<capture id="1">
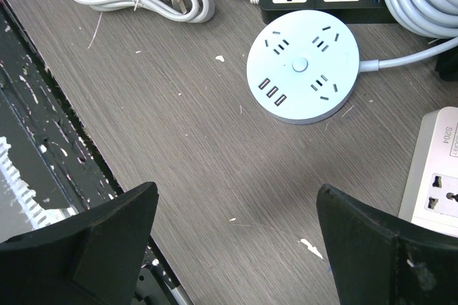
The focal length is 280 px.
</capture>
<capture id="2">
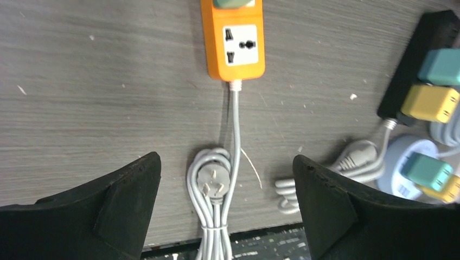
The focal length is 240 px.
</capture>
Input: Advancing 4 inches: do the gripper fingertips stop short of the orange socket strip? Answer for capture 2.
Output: yes
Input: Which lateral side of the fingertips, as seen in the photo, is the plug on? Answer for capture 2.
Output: left
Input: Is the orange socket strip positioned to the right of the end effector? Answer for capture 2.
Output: yes
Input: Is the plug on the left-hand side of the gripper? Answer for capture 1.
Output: no
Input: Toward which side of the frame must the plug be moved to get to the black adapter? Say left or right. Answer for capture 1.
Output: left
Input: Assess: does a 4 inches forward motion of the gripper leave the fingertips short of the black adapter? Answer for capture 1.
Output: yes
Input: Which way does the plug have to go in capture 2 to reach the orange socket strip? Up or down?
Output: up
